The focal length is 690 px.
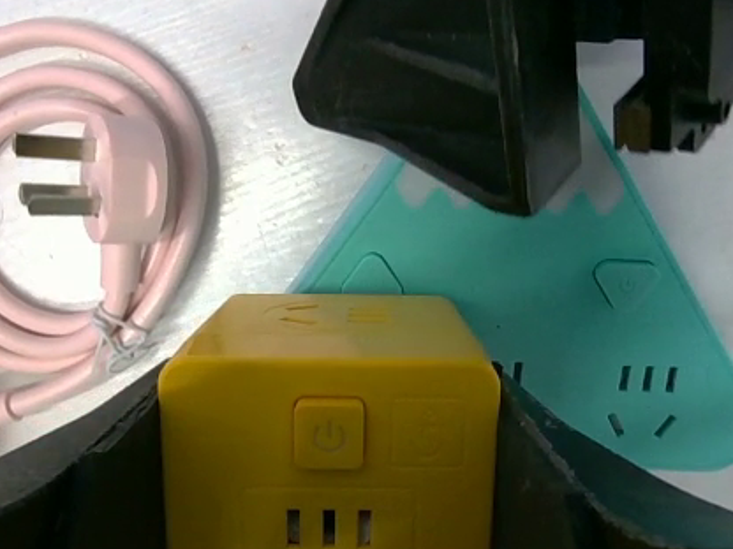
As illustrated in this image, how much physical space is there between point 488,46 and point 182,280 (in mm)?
133

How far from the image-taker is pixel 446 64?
13.4cm

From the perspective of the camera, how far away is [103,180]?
18.4cm

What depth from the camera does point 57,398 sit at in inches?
8.36

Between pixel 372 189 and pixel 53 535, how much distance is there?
128 millimetres

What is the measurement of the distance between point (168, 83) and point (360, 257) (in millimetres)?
81

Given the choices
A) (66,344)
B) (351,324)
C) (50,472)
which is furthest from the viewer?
(66,344)

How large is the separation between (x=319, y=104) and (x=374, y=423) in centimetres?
8.4

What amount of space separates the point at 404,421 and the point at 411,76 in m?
0.070

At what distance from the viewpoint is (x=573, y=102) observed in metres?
0.124

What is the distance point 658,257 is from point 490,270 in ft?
0.154

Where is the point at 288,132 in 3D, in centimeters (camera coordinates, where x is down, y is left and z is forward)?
(-4.4, 2.4, 21.7)

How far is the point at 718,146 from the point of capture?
21.2 centimetres

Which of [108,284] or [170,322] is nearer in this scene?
[108,284]

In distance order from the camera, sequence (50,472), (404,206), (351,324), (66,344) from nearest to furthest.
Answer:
(50,472) → (351,324) → (404,206) → (66,344)

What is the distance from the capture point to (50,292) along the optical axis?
223 mm

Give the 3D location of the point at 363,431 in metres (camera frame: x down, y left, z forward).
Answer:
(0.027, 0.000, 0.117)

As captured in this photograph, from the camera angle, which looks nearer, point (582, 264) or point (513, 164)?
point (513, 164)

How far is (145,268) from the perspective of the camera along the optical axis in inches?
8.21

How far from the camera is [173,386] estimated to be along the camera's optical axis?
0.381ft

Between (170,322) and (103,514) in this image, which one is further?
(170,322)

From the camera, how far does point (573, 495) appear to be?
0.079m

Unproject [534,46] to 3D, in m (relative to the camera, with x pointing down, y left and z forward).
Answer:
(-0.036, -0.027, 0.110)
